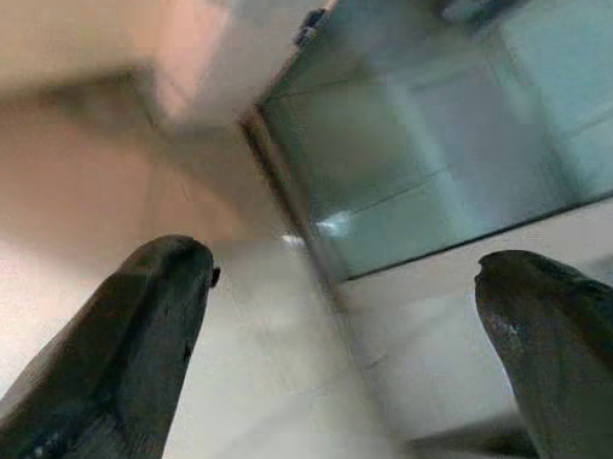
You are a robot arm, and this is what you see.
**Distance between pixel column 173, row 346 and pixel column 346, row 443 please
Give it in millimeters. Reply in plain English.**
Roughly 842 millimeters in a straight line.

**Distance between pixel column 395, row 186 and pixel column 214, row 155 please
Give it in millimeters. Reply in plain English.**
Roughly 325 millimeters in a straight line.

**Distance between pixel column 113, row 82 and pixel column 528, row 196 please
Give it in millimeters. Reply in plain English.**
Roughly 718 millimeters in a straight line.

